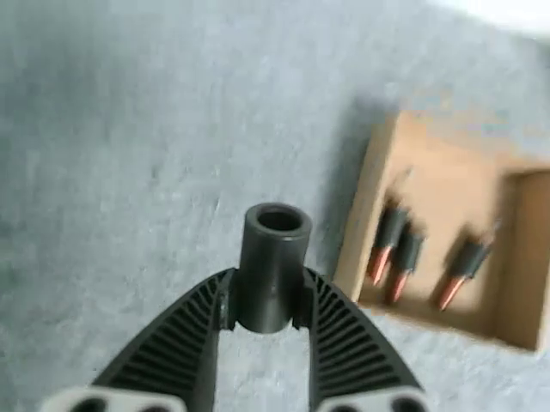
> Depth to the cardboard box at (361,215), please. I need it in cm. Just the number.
29.0
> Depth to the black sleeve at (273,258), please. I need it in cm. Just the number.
10.5
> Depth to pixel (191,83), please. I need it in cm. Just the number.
30.8
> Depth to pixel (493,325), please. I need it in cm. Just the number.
32.6
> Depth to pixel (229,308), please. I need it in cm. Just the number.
11.3
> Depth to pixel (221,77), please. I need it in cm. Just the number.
31.3
